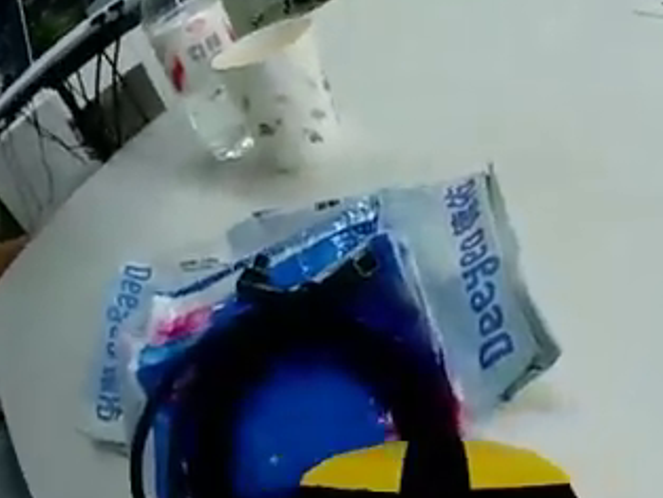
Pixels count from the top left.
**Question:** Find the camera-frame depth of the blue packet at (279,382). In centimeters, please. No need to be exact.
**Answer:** 14cm.

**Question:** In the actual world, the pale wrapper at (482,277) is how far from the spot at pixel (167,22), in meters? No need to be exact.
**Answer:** Estimated: 0.25m.

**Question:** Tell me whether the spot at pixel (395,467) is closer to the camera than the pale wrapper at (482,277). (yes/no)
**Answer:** Yes.

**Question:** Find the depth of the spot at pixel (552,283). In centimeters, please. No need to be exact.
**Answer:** 16cm or so.

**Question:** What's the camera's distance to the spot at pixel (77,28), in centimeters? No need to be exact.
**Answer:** Around 39cm.

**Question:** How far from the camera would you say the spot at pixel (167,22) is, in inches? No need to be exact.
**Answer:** Around 10in.

